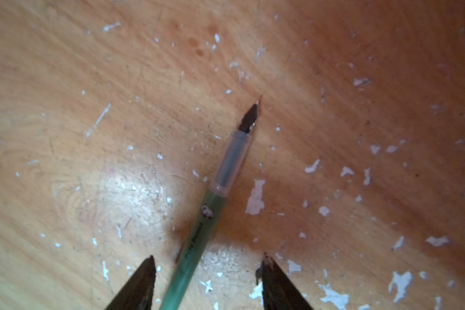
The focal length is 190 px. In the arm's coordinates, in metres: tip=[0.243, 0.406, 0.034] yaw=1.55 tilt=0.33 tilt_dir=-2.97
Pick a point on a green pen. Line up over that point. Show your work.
Green pen: pixel (219, 187)
Spot straight below the gripper: (208, 248)
Gap right in the picture ≈ 0.006 m
Gap up in the picture ≈ 0.037 m
Picture right, in the arm's axes = (cos(yaw), sin(yaw)) = (cos(1.55), sin(1.55)) = (0.021, 1.000)
Picture up, in the arm's axes = (-sin(yaw), cos(yaw)) = (-1.000, 0.021)
Move = gap right × picture right + gap up × picture up = 0.006 × (0.021, 1.000) + 0.037 × (-1.000, 0.021) = (-0.037, 0.007) m
Target = tip + move = (0.243, 0.406) + (-0.037, 0.007) = (0.206, 0.413) m
Distance to move = √((-0.037)² + 0.007²) = 0.038 m
Lined up before moving (within 0.02 m)? 0.038 ≥ 0.02, so no
